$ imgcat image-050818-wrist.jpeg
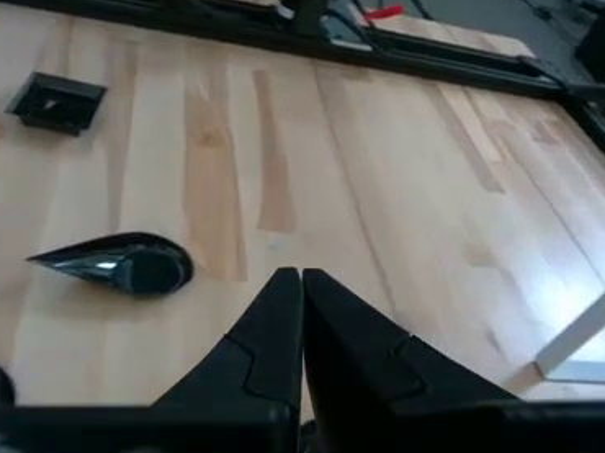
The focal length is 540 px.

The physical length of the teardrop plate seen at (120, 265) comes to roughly 3.6 in.
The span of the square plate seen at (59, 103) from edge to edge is 2.4 in.
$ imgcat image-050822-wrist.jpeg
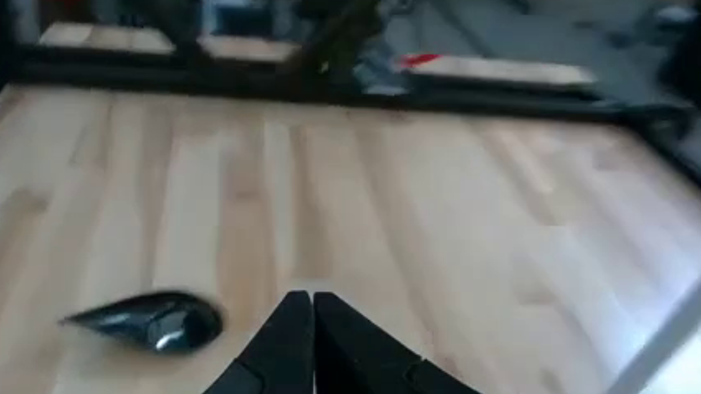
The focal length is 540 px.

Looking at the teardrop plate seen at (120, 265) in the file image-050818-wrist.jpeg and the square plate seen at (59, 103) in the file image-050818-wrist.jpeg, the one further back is the square plate.
